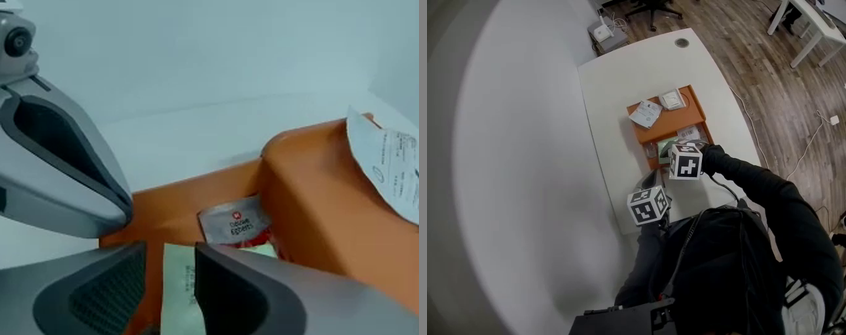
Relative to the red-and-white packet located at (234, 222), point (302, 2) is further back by 67 mm.
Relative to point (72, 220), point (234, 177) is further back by 72 mm.
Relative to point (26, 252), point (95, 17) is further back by 35 mm.
